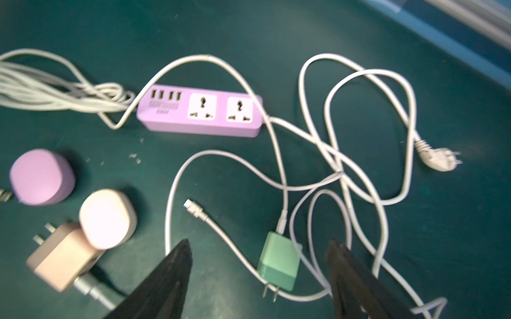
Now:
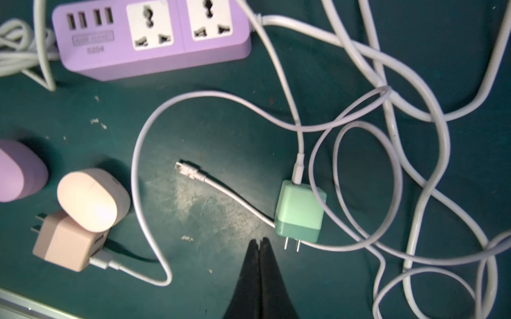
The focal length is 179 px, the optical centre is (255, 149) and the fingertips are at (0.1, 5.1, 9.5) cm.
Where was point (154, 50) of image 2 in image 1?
[200, 120]
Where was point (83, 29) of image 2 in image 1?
[159, 99]
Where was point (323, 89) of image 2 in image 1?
[303, 168]
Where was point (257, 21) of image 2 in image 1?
[267, 118]
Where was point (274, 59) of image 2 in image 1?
[274, 142]
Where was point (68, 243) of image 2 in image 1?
[66, 256]
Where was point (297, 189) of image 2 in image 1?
[280, 238]
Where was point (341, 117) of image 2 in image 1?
[315, 184]
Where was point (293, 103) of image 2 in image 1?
[283, 171]
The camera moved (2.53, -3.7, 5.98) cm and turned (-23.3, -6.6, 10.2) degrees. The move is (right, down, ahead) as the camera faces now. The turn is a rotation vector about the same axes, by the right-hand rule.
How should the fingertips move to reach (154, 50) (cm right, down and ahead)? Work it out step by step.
Same point in image 1: (200, 120)
Lens distortion: small
Corrected for the turn = (200, 120) rotated by (23.3, 6.6, -10.2) degrees = (204, 48)
Parallax in x = 204 − 154 = 50 px
Pixels from centre = 204 − 255 = -51 px
Depth = (focal length × move right − pixels from centre × move ahead) ÷ parallax = (179 × 2.53 − (-51) × 5.98) ÷ 50 = (452.87 − (-304.98)) ÷ 50 = 757.85 ÷ 50 = 15.2 cm
Right of the camera ≈ -8.6 cm
Down from the camera ≈ -7.8 cm
Offset = (right, down, depth) − fingertips = (-8.6, -7.8, 15.2) − (0.1, 5.1, 9.5) = (-8.7, -12.9, 5.7) cm
Between the fingers? no
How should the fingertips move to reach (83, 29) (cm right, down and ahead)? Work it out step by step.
Same point in image 1: (159, 99)
Lens distortion: small
Corrected for the turn = (159, 99) rotated by (23.3, 6.6, -10.2) degrees = (153, 33)
Parallax in x = 153 − 83 = 70 px
Pixels from centre = 153 − 255 = -102 px
Depth = (focal length × move right − pixels from centre × move ahead) ÷ parallax = (179 × 2.53 − (-102) × 5.98) ÷ 70 = (452.87 − (-609.96)) ÷ 70 = 1062.83 ÷ 70 = 15.2 cm
Right of the camera ≈ -14.7 cm
Down from the camera ≈ -9.5 cm
Offset = (right, down, depth) − fingertips = (-14.7, -9.5, 15.2) − (0.1, 5.1, 9.5) = (-14.8, -14.6, 5.7) cm
Between the fingers? no
